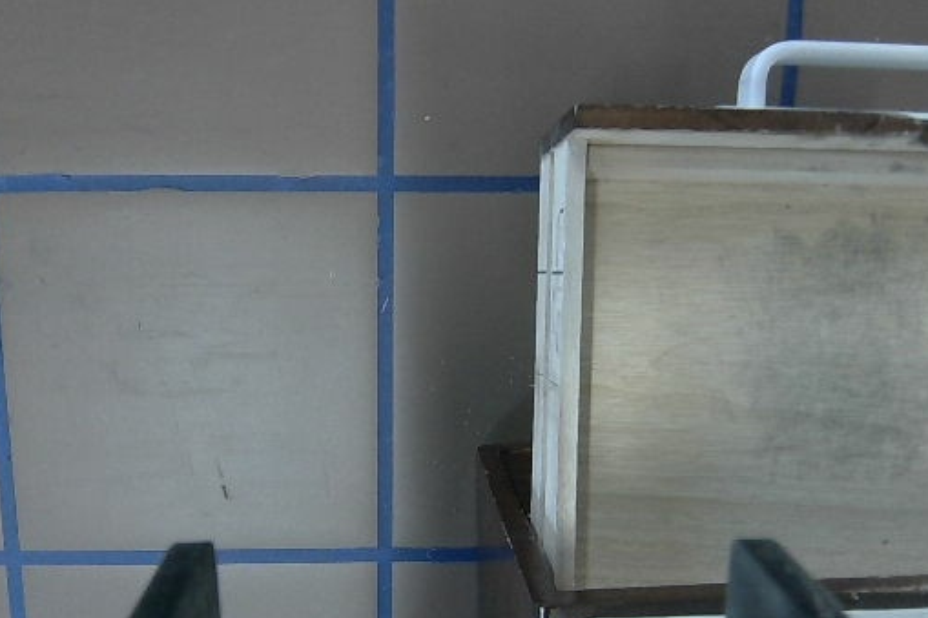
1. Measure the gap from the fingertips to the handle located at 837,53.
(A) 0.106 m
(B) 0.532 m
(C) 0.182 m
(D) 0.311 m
D
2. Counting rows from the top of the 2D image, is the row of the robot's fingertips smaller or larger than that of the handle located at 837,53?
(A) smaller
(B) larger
B
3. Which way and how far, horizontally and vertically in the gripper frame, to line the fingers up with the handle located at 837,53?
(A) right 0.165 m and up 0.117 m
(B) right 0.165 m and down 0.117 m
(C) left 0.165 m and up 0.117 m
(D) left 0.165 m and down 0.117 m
A
